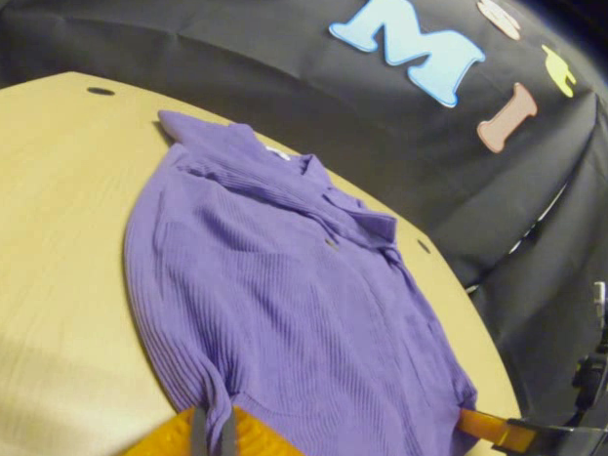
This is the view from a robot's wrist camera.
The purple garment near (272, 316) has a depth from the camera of 21.9 centimetres.
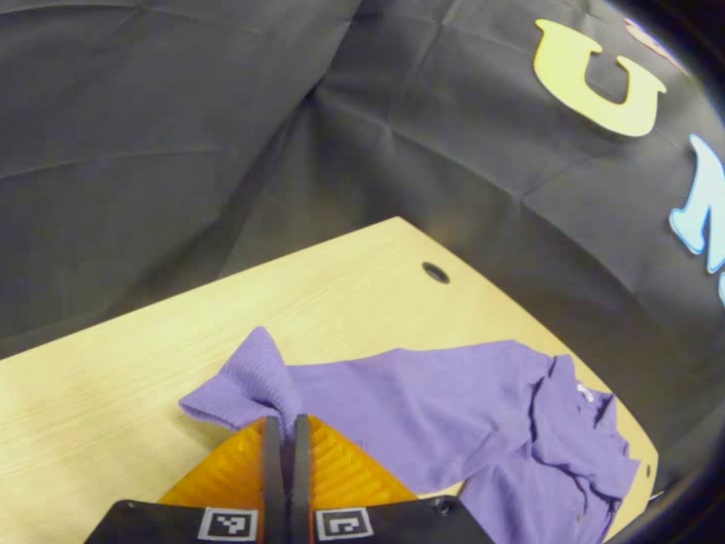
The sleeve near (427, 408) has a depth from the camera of 27.8 centimetres.
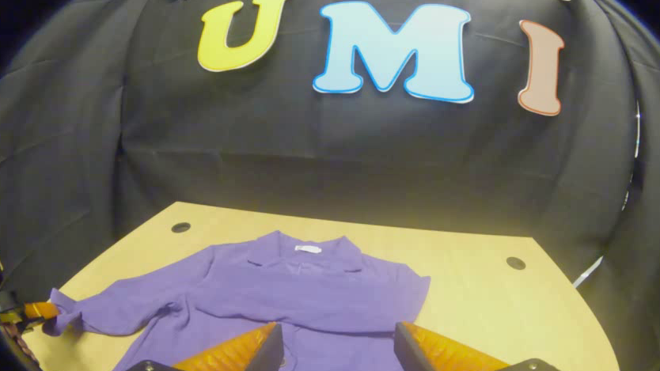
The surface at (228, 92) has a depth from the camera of 61.3 centimetres.
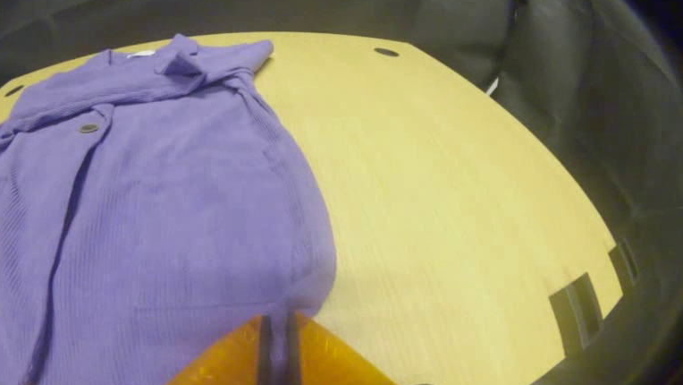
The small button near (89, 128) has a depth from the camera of 20.3 centimetres.
